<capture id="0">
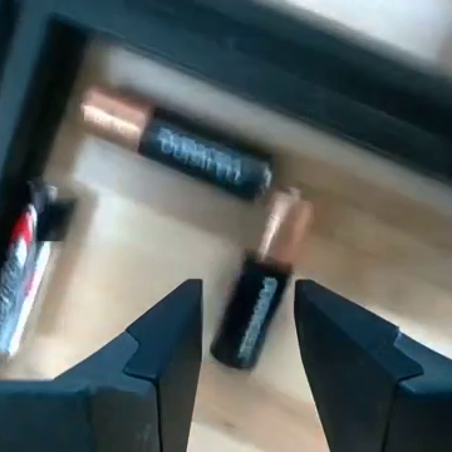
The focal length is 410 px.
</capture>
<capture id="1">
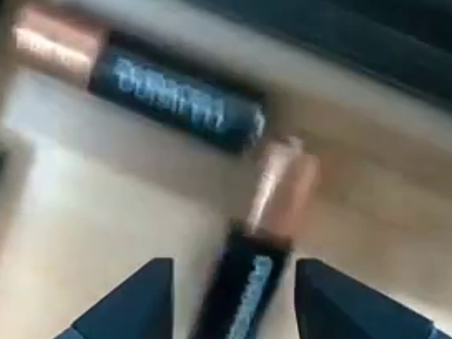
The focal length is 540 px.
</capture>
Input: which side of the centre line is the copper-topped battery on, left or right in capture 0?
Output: left
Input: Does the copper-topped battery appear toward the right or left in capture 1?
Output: left
